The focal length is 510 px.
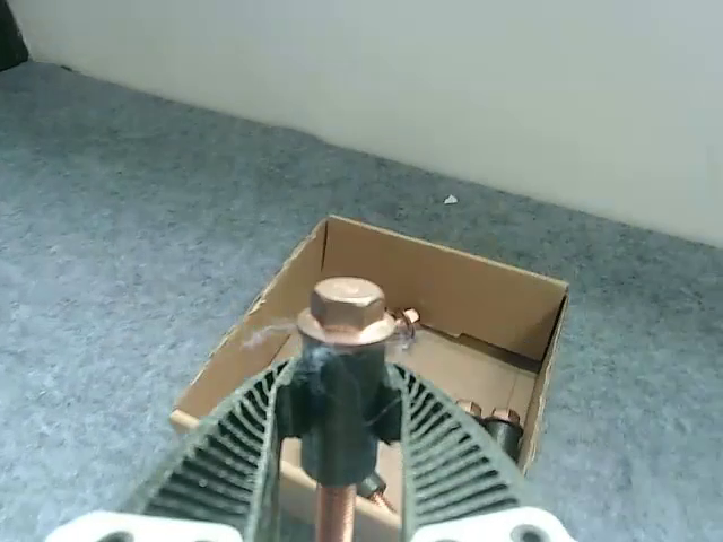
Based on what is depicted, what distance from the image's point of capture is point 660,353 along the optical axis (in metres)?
0.310

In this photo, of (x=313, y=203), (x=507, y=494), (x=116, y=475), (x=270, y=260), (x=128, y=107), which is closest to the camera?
(x=507, y=494)

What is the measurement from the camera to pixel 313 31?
42.1 cm

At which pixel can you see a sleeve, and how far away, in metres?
(336, 435), 0.117 metres

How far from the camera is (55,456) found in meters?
0.264

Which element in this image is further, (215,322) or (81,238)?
(81,238)

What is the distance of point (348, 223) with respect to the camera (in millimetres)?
315

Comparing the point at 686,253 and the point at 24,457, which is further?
the point at 686,253

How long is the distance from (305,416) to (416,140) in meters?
0.358

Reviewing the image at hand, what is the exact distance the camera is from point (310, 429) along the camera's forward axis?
0.393 ft

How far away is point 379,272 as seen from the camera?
1.043 feet

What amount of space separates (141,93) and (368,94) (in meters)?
0.277

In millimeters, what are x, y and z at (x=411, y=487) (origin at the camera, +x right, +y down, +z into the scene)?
(6, 36, 86)

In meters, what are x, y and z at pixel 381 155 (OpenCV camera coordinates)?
(0.006, -0.107, 0.469)

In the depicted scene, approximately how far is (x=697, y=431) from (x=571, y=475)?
78 millimetres

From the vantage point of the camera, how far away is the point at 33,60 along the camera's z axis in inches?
24.17

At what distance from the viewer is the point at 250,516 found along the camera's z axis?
78 millimetres
